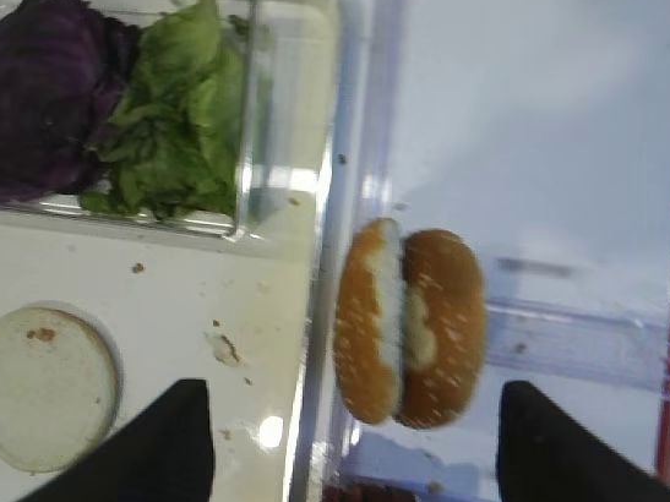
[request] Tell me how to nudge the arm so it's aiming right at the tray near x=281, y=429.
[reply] 4.1 cm left and 13.8 cm down
